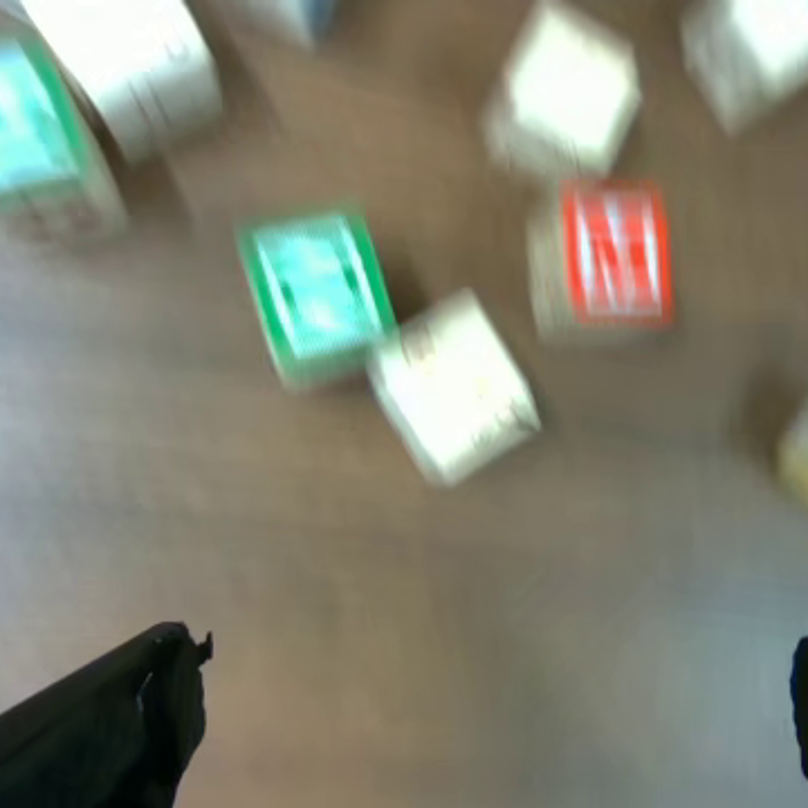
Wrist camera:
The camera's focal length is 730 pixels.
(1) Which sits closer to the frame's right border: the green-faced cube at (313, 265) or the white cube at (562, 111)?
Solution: the white cube
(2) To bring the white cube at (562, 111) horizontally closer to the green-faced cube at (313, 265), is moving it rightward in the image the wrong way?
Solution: yes
